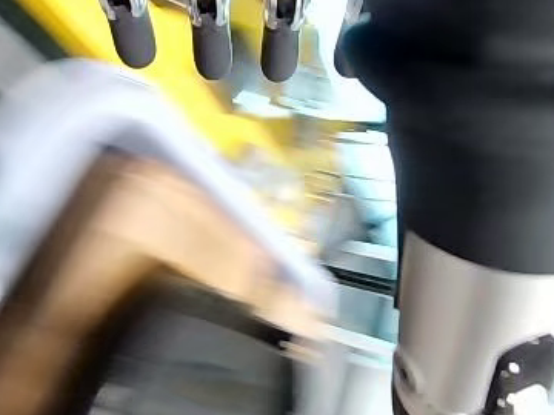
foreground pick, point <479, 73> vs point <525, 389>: point <479, 73>
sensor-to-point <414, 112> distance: 2.9 inches
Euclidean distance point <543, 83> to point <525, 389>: 3.2 inches
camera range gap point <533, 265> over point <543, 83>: 1.0 inches
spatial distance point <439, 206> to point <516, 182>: 0.6 inches
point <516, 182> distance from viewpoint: 2.9 inches
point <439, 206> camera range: 3.4 inches
